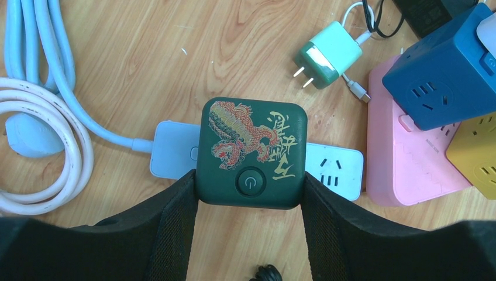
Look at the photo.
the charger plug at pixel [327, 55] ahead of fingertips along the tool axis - 0.12 m.
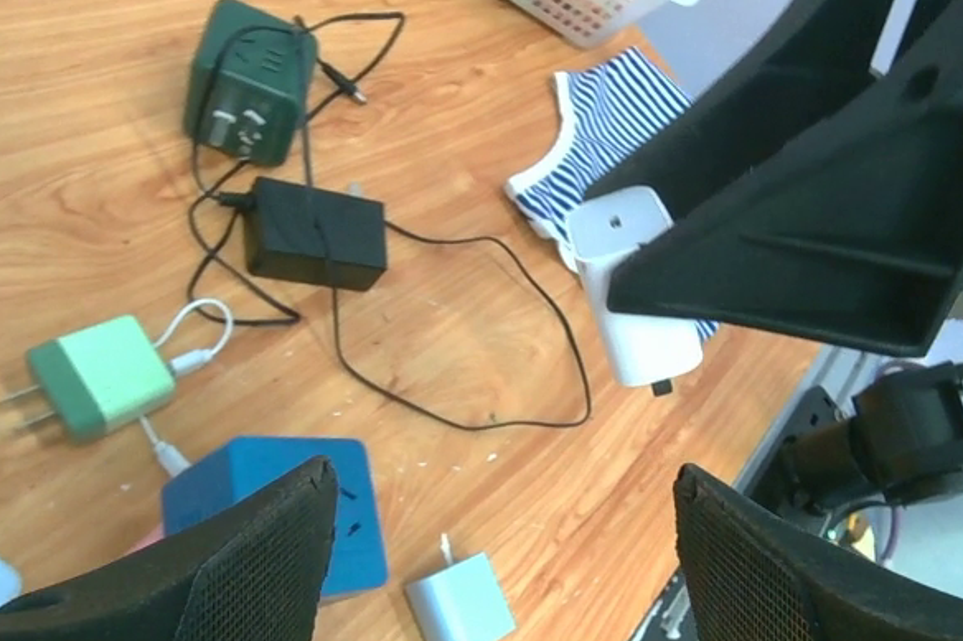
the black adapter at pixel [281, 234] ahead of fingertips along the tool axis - 0.21 m.
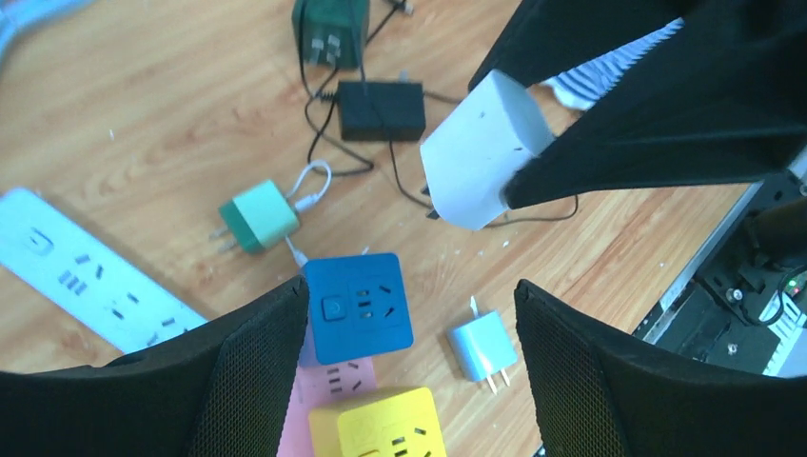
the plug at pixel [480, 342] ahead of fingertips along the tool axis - 0.06 m.
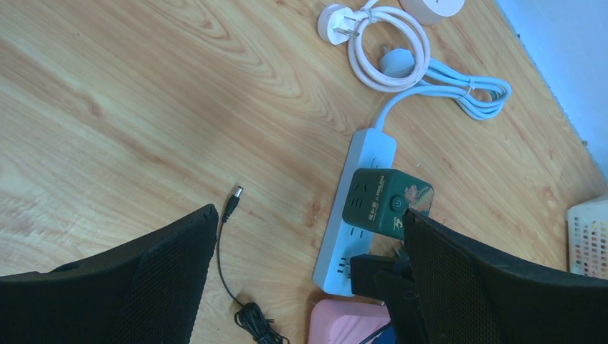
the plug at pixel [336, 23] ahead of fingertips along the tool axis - 0.23 m.
